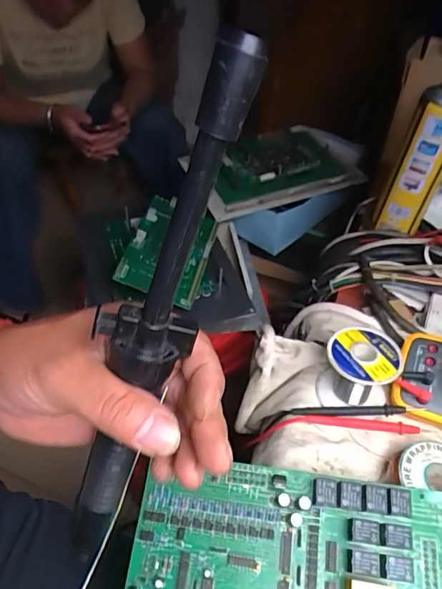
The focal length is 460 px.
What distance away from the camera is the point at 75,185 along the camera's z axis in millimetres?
1453

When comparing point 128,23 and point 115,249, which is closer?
point 115,249

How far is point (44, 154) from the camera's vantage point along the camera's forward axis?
4.463 feet

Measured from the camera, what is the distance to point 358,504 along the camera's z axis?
0.334 meters

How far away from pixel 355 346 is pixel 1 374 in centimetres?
30.1

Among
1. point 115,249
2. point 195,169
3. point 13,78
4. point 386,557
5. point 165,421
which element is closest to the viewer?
point 195,169

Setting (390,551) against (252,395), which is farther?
(252,395)

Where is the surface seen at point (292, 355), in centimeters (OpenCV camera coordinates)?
(7.5, 6.4, 48.2)

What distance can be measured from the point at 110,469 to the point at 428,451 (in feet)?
0.888

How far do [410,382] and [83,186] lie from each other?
1.301 meters

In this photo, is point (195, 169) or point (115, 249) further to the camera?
point (115, 249)

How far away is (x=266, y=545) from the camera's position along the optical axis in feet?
1.093

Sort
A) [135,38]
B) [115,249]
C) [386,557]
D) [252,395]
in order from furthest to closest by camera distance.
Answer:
[135,38] > [115,249] > [252,395] > [386,557]

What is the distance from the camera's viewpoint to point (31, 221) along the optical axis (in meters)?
1.169

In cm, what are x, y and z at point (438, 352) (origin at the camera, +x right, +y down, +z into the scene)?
(20.9, 5.5, 44.1)

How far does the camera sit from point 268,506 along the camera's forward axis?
13.58 inches

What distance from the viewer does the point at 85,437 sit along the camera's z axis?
26.1 centimetres

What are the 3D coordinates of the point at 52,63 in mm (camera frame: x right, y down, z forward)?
(-391, -536, 1067)

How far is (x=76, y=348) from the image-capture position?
0.224 metres

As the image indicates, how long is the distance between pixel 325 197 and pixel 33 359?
2.418ft

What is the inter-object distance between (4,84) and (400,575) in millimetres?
1112

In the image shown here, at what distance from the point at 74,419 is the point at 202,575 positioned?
6.38 inches

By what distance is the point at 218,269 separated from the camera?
0.719 metres
